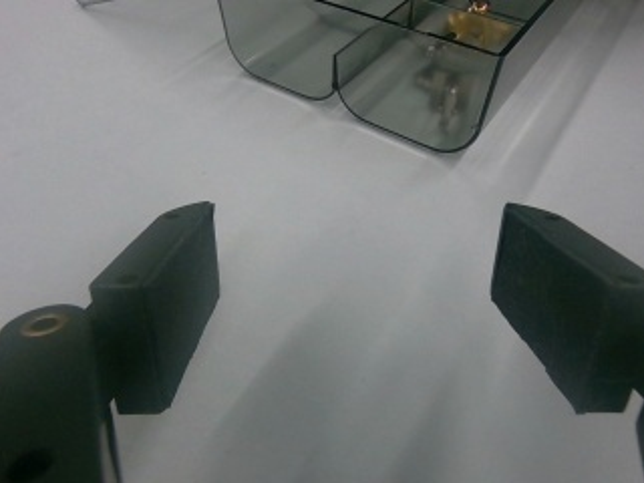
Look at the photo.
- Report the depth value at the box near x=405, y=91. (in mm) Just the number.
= 157
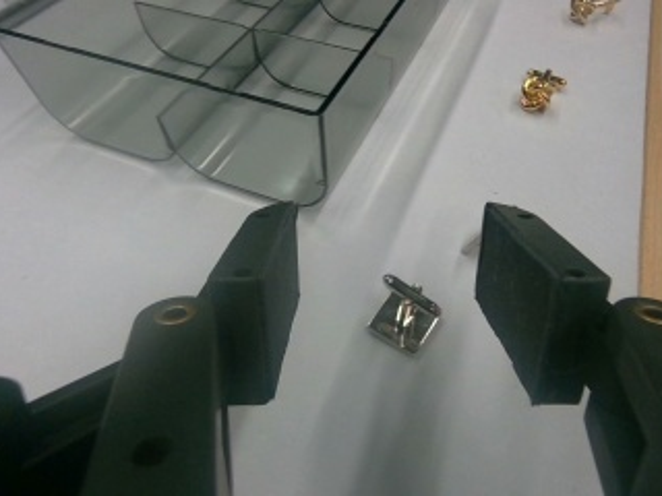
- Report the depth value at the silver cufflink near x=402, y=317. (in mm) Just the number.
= 131
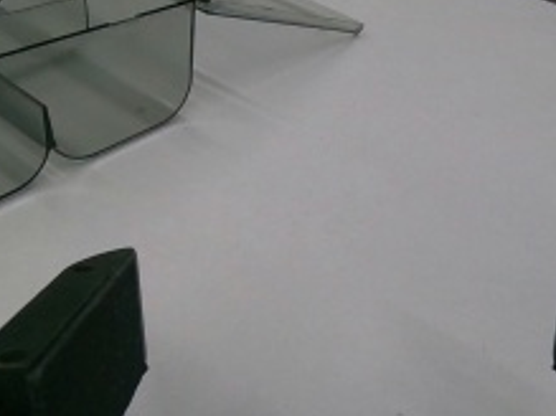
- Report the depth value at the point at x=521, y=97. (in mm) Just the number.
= 266
